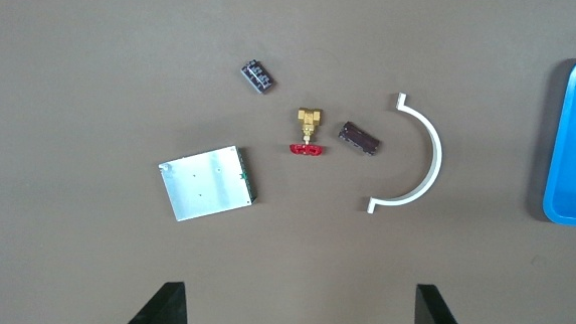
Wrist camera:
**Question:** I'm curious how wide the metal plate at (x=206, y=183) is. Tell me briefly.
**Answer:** The width across the metal plate at (x=206, y=183) works out to 13.4 centimetres.

